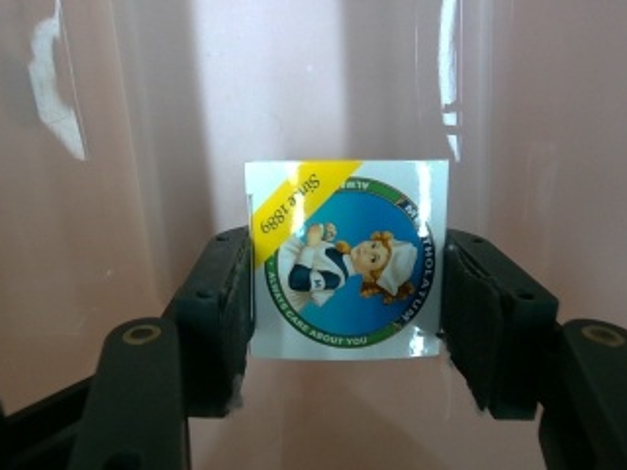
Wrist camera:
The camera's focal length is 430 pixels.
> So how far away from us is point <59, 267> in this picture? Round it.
~18 cm.
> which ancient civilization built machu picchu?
the inca
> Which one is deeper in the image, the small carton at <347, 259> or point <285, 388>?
Point <285, 388>.
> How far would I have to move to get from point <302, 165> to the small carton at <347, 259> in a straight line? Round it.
~2 cm.
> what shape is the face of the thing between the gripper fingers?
its face is roughly square.
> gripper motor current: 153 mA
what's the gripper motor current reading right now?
153 mA
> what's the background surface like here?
it's a smooth, shiny, pale pinkish surface with some glare on it.
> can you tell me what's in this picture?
a black two-finger gripper is holding a small mentholatum package with a cartoon girl in a white cap on it, above a shiny pale surface.
